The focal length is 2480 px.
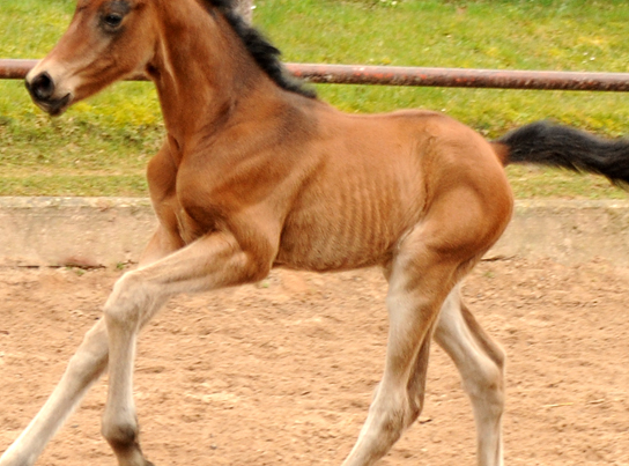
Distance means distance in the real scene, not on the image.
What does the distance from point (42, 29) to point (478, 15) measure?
4273 mm

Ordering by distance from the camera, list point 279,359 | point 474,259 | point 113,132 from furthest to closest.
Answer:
point 113,132
point 279,359
point 474,259

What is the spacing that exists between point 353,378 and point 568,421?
1.18 metres

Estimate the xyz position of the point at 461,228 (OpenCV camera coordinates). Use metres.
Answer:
(0.45, -0.01, 7.52)

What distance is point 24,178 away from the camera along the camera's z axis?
13.5m

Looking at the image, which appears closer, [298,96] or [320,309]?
[298,96]

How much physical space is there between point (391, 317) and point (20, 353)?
137 inches

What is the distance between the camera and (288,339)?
11.2 m

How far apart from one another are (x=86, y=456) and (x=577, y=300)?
14.9 feet

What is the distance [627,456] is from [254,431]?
1.35 m

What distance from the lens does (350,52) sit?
61.6ft

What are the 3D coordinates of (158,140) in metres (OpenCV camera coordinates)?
(-0.98, -0.58, 15.66)

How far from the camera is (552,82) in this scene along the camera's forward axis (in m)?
13.9

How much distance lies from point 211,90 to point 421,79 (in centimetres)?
630

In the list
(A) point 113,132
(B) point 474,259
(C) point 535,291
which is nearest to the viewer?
(B) point 474,259

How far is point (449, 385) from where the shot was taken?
33.8ft

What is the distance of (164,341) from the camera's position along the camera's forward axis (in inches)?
434

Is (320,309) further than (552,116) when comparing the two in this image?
No

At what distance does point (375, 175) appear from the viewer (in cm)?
760

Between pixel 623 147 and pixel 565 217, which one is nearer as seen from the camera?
pixel 623 147

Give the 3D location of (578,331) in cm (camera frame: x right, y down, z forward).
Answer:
(124, 46, 1166)

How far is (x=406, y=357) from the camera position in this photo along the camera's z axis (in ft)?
24.2

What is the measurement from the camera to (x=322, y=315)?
11839 mm
